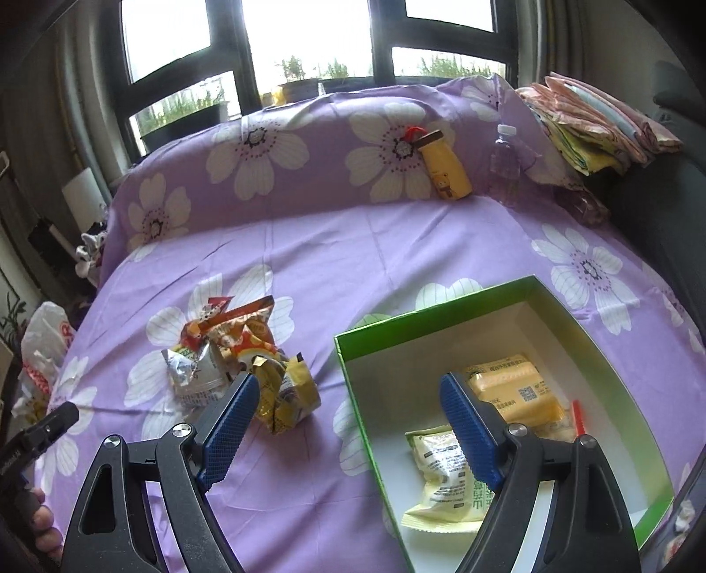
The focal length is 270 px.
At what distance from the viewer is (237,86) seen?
77.8 cm

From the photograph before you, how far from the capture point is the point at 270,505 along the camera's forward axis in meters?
0.165

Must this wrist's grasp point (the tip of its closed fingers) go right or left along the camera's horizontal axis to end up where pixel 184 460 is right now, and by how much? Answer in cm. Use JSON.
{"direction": "left", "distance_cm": 4.7}

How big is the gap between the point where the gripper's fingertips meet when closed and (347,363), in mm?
92

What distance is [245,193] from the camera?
1.608ft

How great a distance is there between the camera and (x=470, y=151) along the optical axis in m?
0.441

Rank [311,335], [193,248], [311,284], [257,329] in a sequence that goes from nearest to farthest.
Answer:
[257,329] < [311,335] < [311,284] < [193,248]

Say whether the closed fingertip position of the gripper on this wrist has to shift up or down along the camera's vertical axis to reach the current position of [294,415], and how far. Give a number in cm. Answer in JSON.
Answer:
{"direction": "down", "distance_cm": 5.1}

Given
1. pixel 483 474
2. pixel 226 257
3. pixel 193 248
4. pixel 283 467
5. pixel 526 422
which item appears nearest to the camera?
pixel 483 474

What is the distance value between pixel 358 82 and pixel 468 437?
1.268 metres

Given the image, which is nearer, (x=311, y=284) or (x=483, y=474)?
(x=483, y=474)

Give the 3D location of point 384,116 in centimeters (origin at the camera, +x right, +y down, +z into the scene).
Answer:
(6.5, -36.6, 44.4)

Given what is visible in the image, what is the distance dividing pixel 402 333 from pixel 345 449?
0.107 m

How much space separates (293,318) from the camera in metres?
0.305

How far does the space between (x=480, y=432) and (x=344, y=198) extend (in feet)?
1.600

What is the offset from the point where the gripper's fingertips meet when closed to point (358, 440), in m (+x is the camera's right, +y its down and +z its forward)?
(0.005, 0.078, 0.073)

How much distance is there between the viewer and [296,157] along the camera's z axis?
0.467 meters

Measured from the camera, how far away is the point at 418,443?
0.585 feet

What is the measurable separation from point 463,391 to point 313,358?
19.1cm

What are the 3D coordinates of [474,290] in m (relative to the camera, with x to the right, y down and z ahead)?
(0.147, -0.014, 0.303)

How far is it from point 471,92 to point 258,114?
48.5cm

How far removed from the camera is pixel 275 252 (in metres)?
0.380

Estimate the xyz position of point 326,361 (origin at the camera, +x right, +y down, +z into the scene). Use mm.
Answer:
(-24, 57, 256)

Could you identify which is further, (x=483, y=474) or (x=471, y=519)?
(x=471, y=519)

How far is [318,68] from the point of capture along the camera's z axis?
0.854 m

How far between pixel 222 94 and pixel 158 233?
82.1cm
